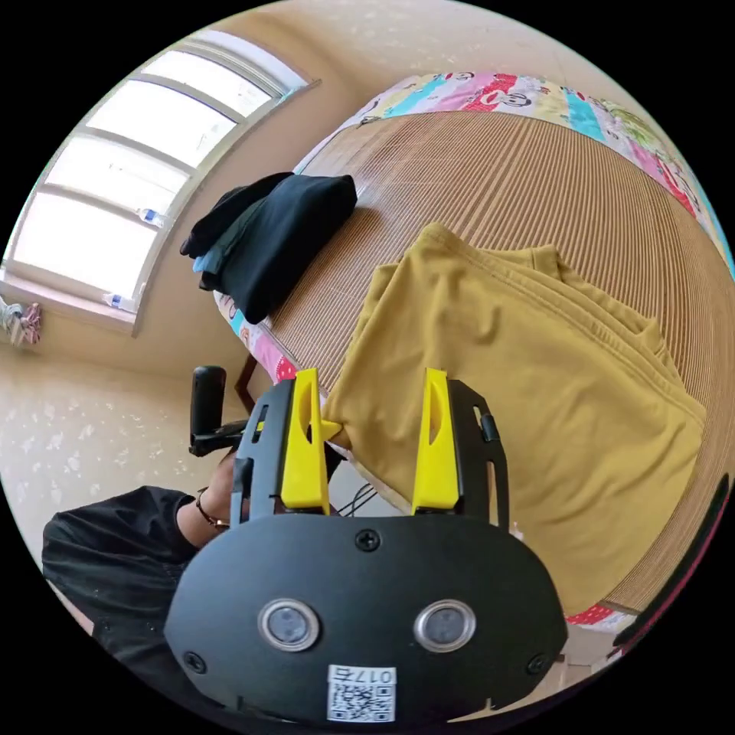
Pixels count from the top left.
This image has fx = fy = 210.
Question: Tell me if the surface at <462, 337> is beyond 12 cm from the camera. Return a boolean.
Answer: True

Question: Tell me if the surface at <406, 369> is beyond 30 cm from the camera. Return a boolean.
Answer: False

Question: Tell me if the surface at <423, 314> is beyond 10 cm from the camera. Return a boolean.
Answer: True

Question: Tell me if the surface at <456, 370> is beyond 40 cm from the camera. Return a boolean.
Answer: False

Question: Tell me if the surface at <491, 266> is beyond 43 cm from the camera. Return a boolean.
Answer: False

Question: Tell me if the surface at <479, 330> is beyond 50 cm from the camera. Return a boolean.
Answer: False

